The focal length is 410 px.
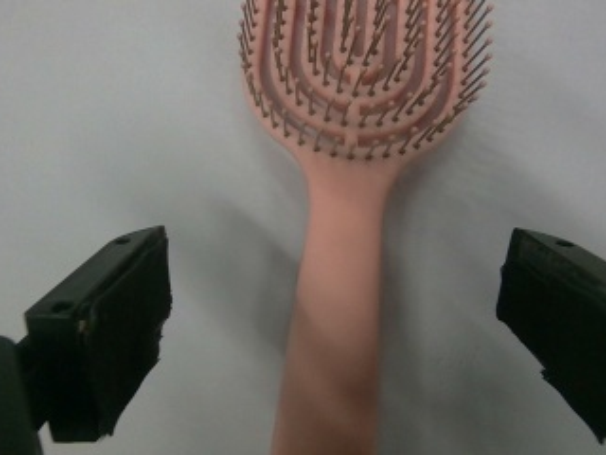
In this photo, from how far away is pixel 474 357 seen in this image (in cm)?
12.9

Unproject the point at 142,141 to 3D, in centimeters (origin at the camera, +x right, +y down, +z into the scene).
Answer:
(-5.4, -2.9, 13.7)

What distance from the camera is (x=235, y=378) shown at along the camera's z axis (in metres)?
0.130

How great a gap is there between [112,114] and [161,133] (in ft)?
0.061

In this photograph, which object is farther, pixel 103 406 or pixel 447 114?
pixel 447 114

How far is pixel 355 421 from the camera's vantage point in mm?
106

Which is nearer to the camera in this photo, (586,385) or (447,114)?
(586,385)

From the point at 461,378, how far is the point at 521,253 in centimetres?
5.7

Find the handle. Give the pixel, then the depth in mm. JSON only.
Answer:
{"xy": [338, 313], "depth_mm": 108}

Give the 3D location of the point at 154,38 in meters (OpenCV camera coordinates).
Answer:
(-0.051, -0.065, 0.139)

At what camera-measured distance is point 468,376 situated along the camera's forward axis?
129mm

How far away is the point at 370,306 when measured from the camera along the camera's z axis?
0.110m

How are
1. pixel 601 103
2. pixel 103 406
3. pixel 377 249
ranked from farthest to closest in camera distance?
pixel 601 103 → pixel 377 249 → pixel 103 406

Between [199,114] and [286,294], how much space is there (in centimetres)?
6.6

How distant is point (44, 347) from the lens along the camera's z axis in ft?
0.198

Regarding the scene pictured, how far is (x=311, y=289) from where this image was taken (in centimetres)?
11.1

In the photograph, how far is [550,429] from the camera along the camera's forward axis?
0.416 feet

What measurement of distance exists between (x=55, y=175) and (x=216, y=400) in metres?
0.092
